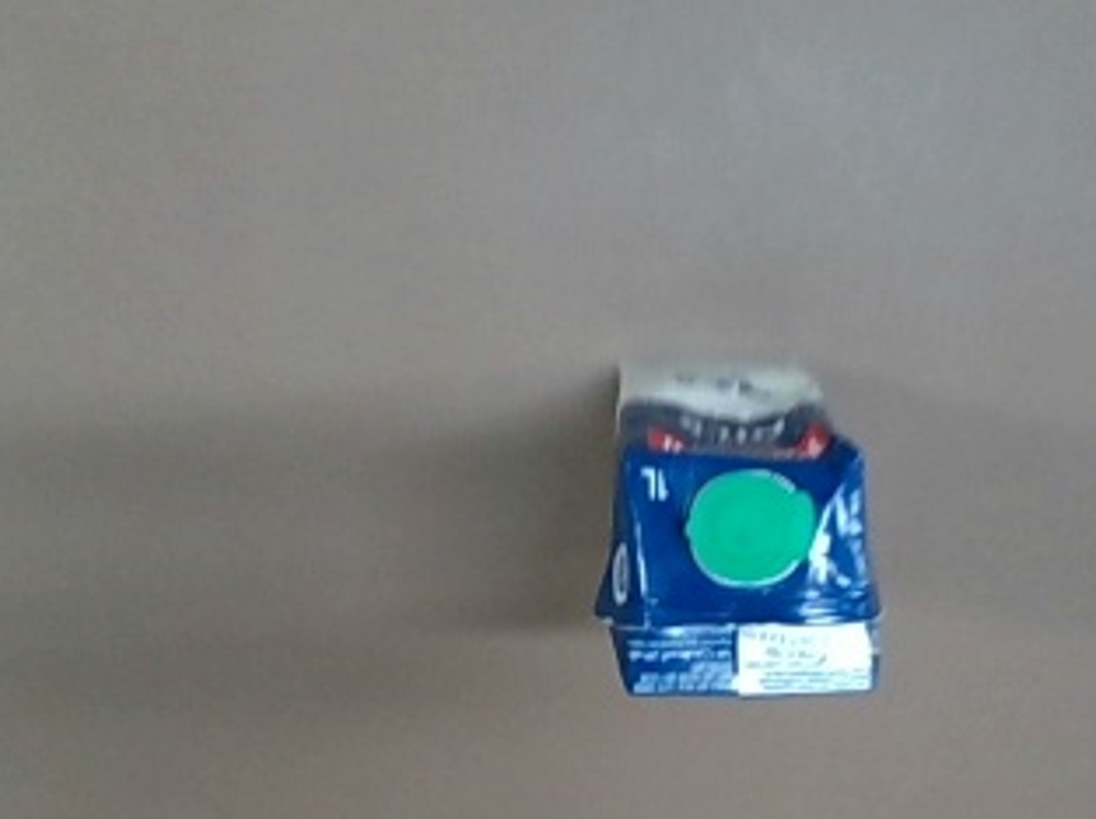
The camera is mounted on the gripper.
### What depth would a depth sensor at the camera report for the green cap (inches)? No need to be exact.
15

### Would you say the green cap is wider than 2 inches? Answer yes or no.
no

